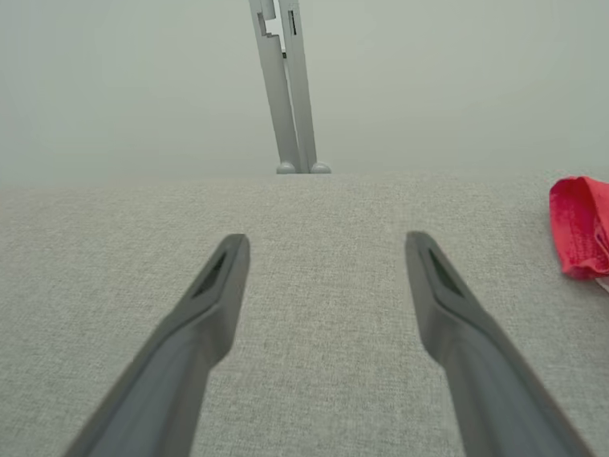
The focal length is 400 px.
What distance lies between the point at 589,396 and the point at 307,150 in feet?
2.002

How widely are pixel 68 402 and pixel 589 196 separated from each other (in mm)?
346

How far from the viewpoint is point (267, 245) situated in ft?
1.045

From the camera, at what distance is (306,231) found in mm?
328

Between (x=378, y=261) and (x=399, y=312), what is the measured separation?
50 mm

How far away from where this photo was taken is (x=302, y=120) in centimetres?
70.7

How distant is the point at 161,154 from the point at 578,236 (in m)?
0.753

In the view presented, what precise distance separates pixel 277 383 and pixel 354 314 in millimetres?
63

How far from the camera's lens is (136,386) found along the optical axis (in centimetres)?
6.6

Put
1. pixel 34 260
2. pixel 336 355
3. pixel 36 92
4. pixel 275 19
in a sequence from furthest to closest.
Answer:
pixel 36 92 → pixel 275 19 → pixel 34 260 → pixel 336 355

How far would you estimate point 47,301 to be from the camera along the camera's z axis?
0.969 ft

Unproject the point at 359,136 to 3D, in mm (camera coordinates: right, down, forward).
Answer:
(99, -163, 701)

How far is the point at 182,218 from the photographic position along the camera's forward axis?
1.215ft

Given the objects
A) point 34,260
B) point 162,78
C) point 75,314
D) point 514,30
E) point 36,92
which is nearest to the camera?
point 75,314

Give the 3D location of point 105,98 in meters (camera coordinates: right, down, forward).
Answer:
(-0.390, -0.255, 0.773)

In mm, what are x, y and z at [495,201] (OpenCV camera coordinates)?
(164, -22, 333)

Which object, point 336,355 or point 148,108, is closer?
point 336,355

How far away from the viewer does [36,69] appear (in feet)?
2.511

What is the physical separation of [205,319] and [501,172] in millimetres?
384

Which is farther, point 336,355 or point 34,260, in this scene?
point 34,260

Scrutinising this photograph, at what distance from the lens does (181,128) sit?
2.545 feet

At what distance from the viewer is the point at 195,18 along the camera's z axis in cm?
65.0

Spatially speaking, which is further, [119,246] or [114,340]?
[119,246]
